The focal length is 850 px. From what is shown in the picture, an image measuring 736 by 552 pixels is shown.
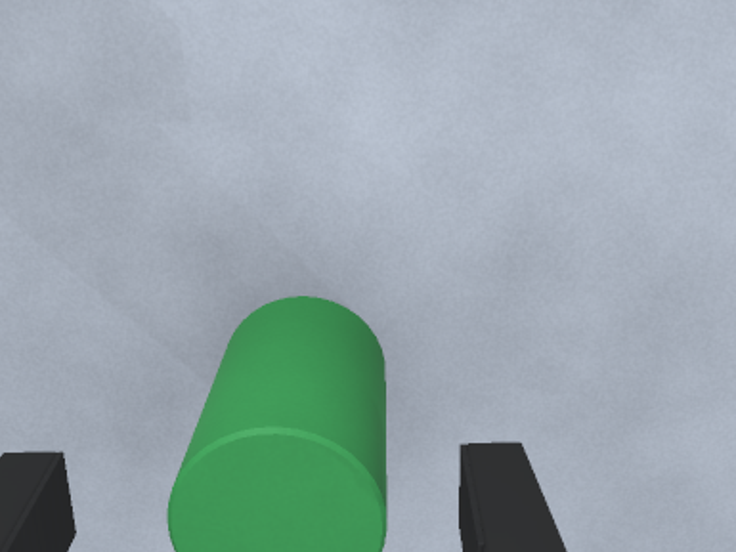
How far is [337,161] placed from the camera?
158 millimetres

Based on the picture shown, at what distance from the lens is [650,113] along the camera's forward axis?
0.154 meters

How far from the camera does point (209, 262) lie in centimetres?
16.6

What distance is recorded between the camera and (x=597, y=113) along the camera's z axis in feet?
0.506

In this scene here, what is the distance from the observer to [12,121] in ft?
0.513

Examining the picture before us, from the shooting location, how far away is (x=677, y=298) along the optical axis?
167mm

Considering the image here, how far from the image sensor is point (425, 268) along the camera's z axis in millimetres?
166

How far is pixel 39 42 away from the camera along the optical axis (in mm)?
151
